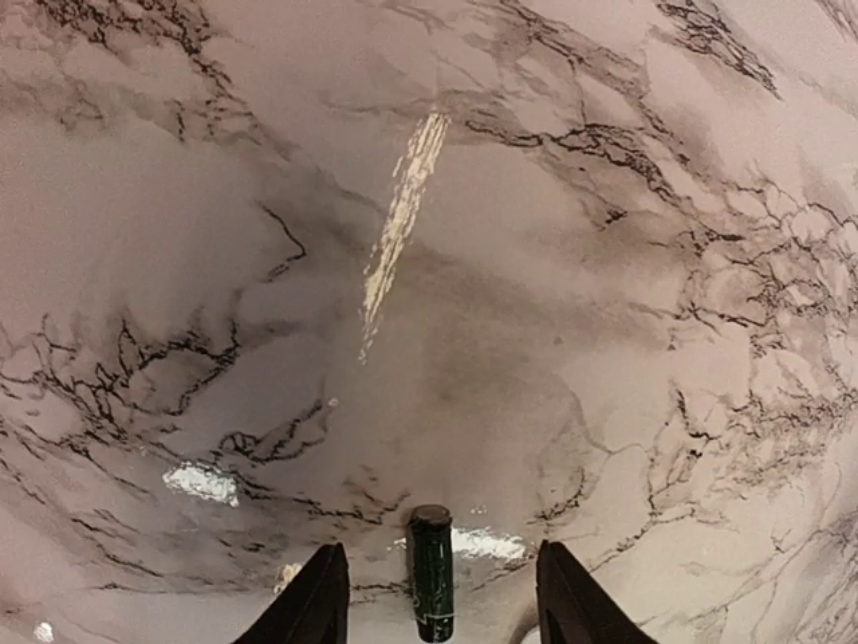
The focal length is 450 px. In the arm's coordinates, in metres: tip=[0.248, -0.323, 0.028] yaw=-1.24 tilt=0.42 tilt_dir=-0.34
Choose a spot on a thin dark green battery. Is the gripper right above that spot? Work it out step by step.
Thin dark green battery: at (431, 526)
Going straight down, the gripper lands at: (426, 535)
Gap right in the picture ≈ 0.002 m
Gap up in the picture ≈ 0.003 m
Picture right, in the arm's axes = (cos(yaw), sin(yaw)) = (cos(-1.24), sin(-1.24)) = (0.325, -0.946)
Picture up, in the arm's axes = (-sin(yaw), cos(yaw)) = (0.946, 0.325)
Move = gap right × picture right + gap up × picture up = 0.002 × (0.325, -0.946) + 0.003 × (0.946, 0.325) = (0.003, -0.001) m
New position = tip + move = (0.248, -0.323) + (0.003, -0.001) = (0.251, -0.324) m
Length of the move = √(0.003² + (-0.001)²) = 0.003 m
Lined up (within 0.02 m)? 0.003 < 0.02, so yes
